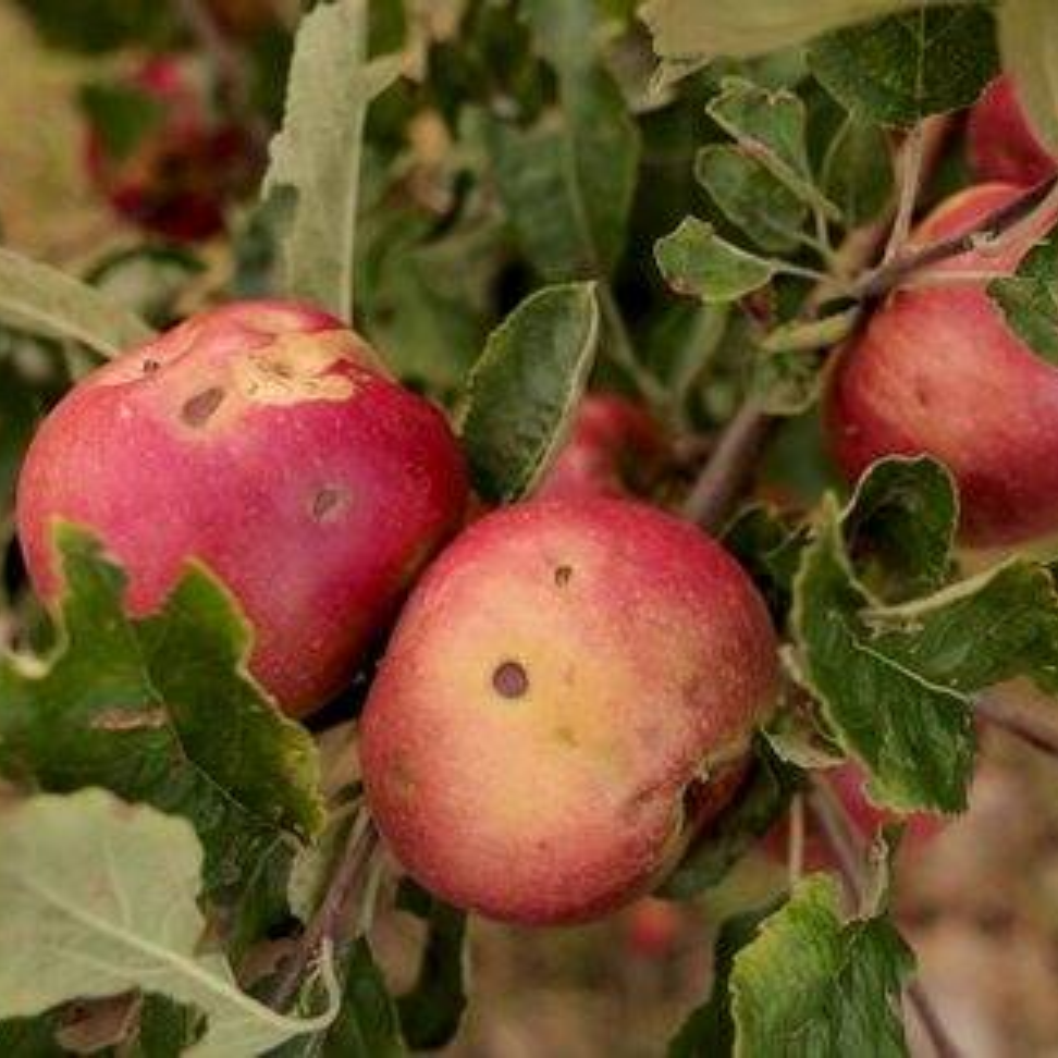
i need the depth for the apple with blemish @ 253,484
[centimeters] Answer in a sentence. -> From the viewpoint of this photo, the apple with blemish @ 253,484 is 51.8cm away.
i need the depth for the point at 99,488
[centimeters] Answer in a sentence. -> From the viewpoint of this photo, the point at 99,488 is 51.5cm away.
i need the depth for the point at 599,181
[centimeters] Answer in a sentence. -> From the viewpoint of this photo, the point at 599,181 is 64.6cm away.
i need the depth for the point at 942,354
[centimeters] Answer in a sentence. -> From the viewpoint of this photo, the point at 942,354 is 55.8cm away.
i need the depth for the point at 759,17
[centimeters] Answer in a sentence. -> From the viewpoint of this photo, the point at 759,17 is 45.6cm away.
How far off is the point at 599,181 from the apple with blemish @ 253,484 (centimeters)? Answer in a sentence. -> The straight-line distance between the apple with blemish @ 253,484 and the point at 599,181 is 15.3cm.
